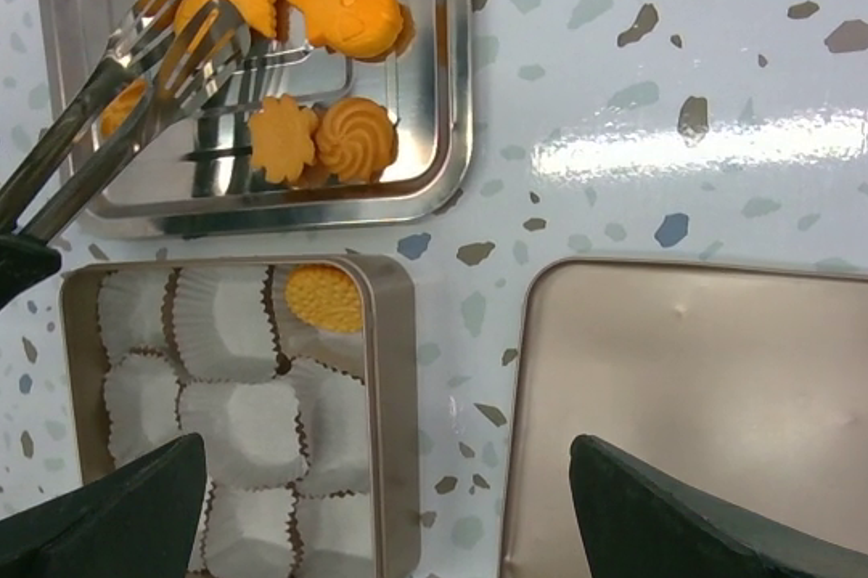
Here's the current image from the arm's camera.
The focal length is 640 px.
[request] Which way do you shift the gripper sideways to narrow the gap between it and the fish-shaped orange cookie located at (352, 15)? Return JSON.
[reply] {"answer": "left"}
[request] Judging by the photo, are the gripper fingertips left of the swirl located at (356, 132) or right of it? Return JSON.
[reply] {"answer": "right"}
[request] To put the fish-shaped orange cookie at the swirl, which way in the frame must it move? Answer with up or down. Return JSON.
[reply] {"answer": "down"}
